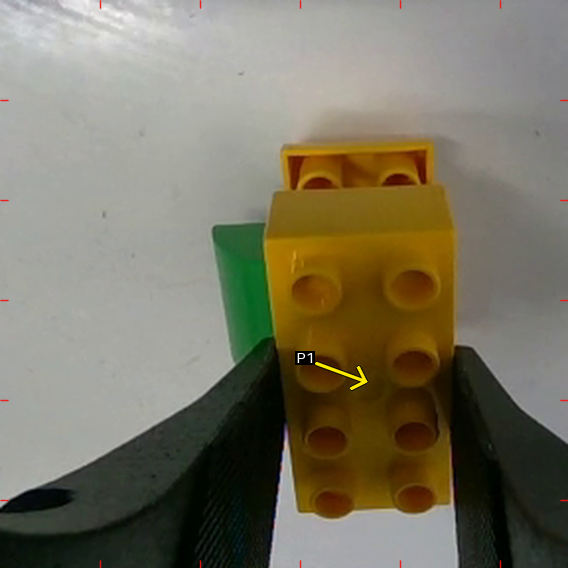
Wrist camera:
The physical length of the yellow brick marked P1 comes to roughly 6.1 cm.
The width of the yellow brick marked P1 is 2.9 cm.
